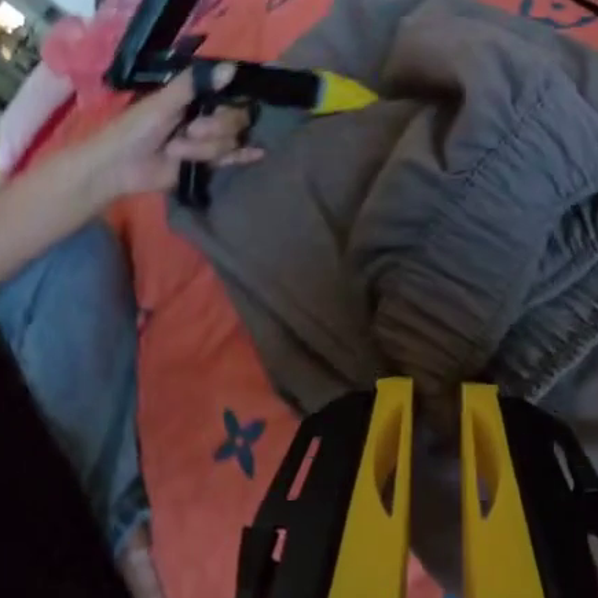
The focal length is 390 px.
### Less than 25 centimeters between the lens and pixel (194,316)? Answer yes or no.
no

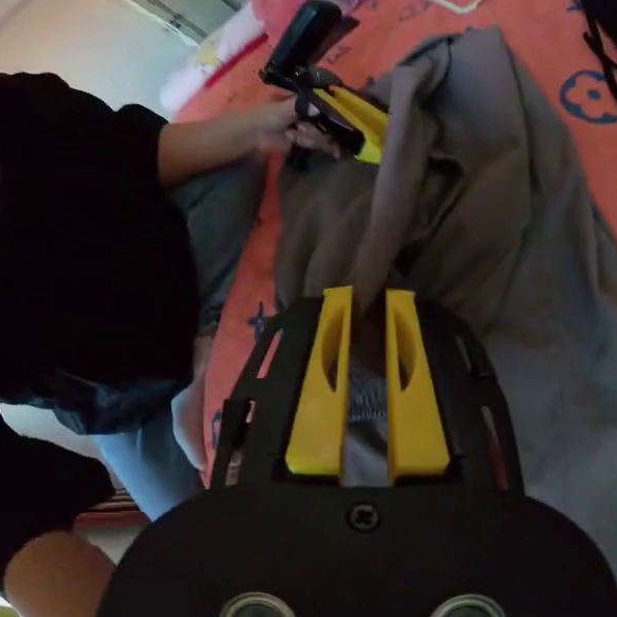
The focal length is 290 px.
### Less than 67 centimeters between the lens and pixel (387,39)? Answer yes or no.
yes

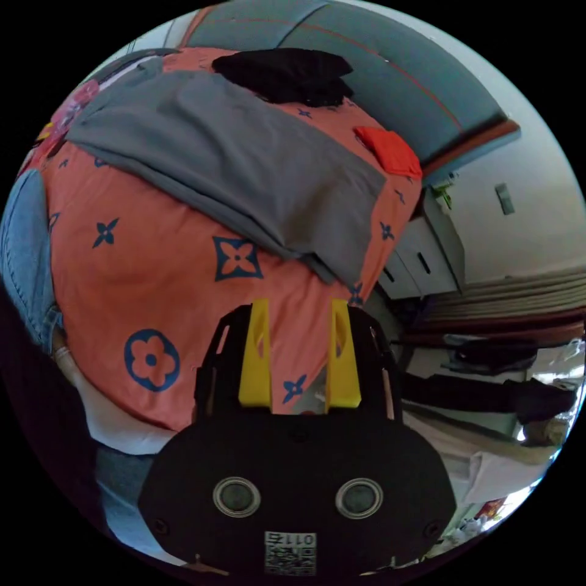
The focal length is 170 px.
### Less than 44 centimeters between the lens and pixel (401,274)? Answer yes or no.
no

